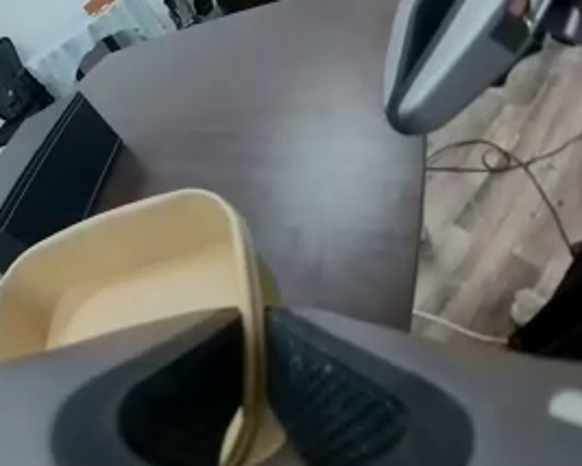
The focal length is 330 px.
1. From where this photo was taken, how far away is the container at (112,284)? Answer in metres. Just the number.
0.177
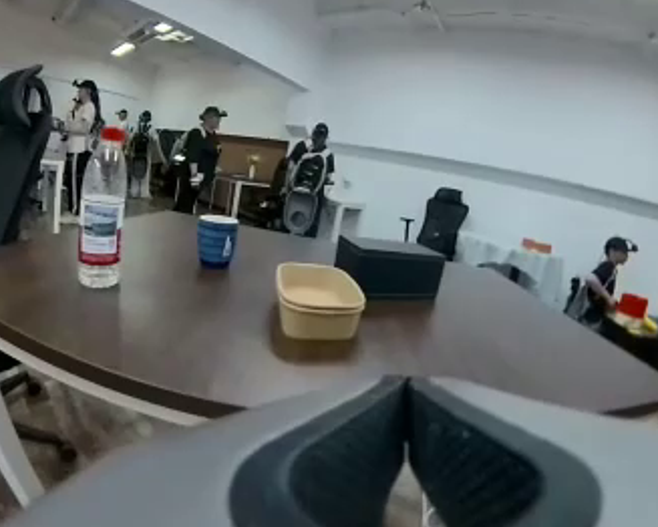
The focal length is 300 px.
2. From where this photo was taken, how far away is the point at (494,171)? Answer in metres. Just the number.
2.817
